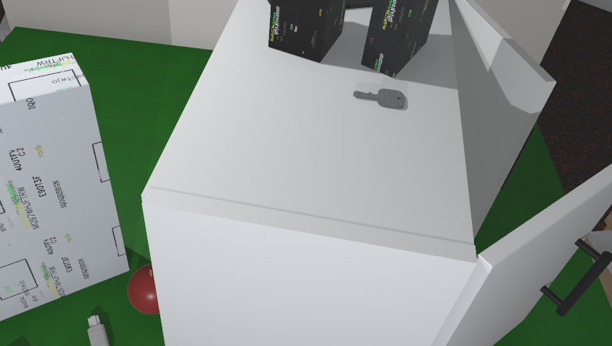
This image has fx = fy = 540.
- Range to the key at (384,98)?
- It's 50.5 cm away.
- Which has the larger distance to the camera, the spot at pixel (330,234) or the plug at (97,332)?
- The plug at (97,332) is the farther one.
- Which is the closer of the two, the spot at pixel (183,299) or the spot at pixel (517,316)?
- Should be the spot at pixel (183,299).
- Depth reading at the spot at pixel (343,198)?
- Roughly 41.3 cm from the viewpoint.
